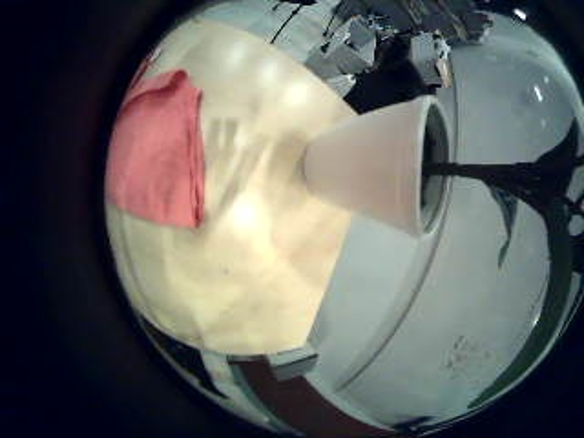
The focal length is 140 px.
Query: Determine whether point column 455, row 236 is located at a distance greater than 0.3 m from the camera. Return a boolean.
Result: true
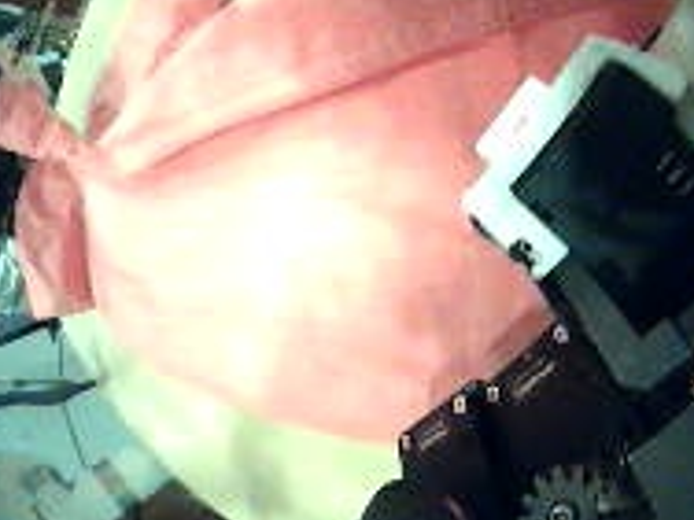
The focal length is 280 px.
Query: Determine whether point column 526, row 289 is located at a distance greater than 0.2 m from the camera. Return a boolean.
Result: false
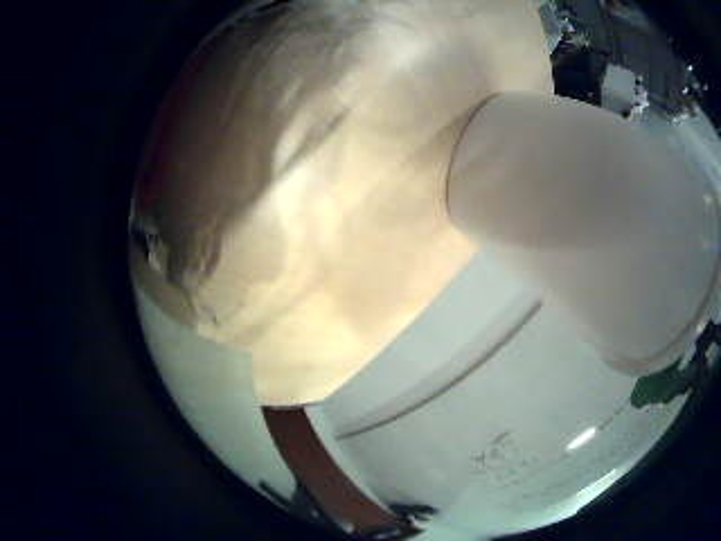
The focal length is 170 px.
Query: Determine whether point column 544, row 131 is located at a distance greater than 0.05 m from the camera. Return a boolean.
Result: true
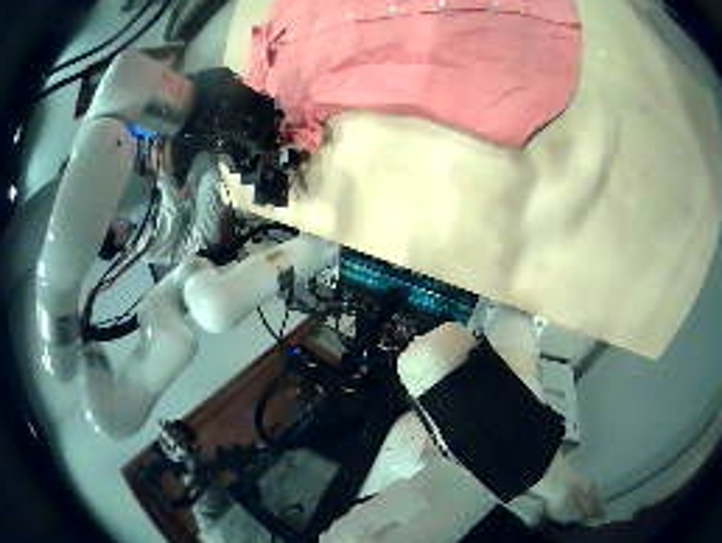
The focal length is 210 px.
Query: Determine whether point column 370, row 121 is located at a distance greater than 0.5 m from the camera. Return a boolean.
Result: false
